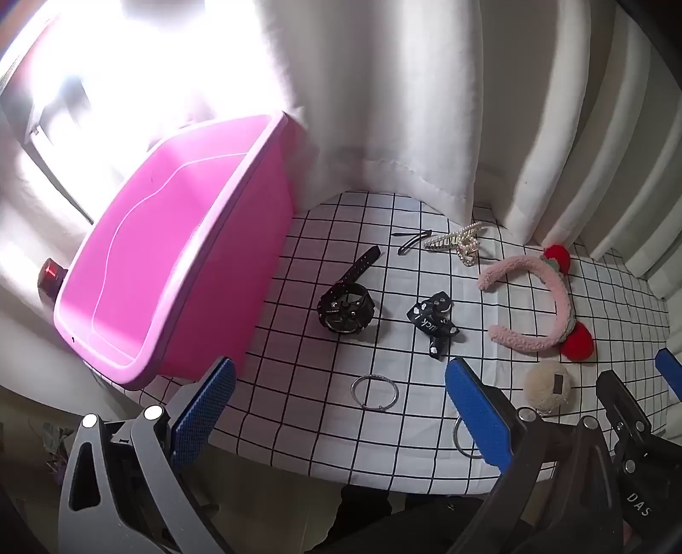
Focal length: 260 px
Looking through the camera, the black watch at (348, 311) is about 28.8 cm away.
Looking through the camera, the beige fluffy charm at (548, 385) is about 23.0 cm away.
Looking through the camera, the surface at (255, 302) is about 33.6 cm away.
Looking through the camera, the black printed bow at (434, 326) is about 29.3 cm away.
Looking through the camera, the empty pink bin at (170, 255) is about 39.1 cm away.
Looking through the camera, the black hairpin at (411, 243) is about 38.3 cm away.
